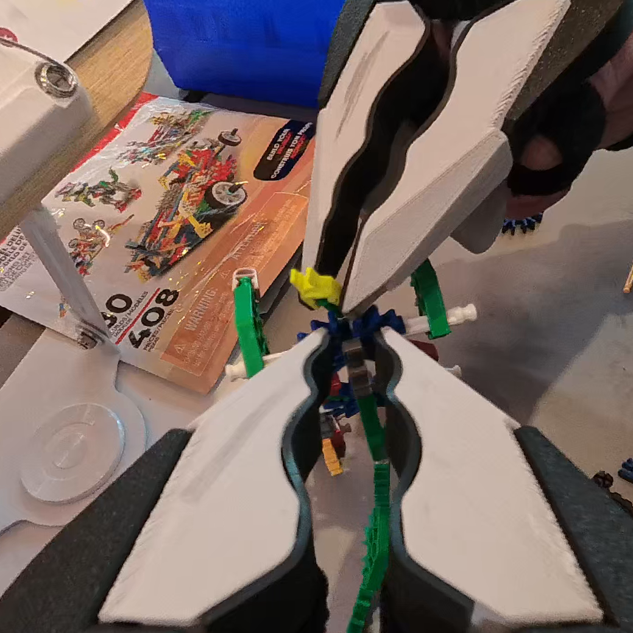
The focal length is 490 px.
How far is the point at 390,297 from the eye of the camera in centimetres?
32.5

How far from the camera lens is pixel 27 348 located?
1.188ft

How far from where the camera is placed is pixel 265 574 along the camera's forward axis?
0.211ft

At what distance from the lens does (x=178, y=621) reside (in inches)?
2.33

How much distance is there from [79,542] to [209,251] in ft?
0.998

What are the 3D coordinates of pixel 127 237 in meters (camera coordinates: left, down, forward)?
(0.142, -0.055, 0.402)

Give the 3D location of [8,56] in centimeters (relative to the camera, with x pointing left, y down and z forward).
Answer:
(10.7, -8.8, 19.8)

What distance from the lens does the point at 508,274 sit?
12.52 inches

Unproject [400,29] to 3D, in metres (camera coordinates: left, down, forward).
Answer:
(-0.028, -0.089, 0.168)

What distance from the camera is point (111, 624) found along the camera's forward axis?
2.36 inches

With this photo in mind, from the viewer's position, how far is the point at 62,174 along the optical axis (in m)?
0.203

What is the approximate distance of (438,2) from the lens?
0.569 feet

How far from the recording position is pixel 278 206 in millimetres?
363
